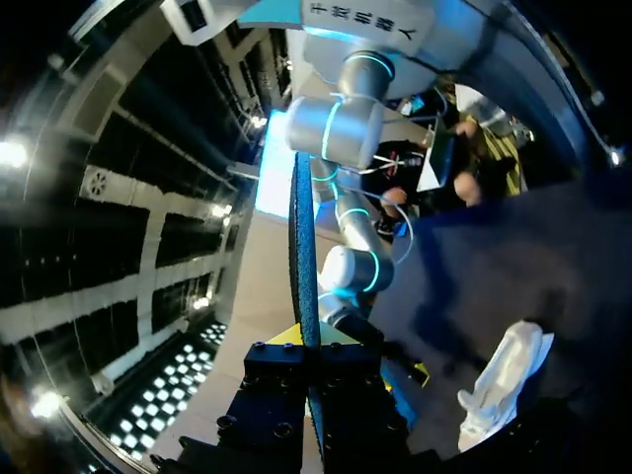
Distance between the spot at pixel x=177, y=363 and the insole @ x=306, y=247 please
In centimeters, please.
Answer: 632.3 cm
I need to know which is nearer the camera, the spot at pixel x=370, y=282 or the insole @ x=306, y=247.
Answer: the insole @ x=306, y=247
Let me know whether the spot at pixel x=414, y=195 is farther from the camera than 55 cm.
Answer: yes
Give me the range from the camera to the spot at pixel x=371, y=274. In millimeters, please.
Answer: 447 mm
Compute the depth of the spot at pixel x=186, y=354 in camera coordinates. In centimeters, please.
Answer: 452.0 cm
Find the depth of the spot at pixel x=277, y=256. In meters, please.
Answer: 2.416 m
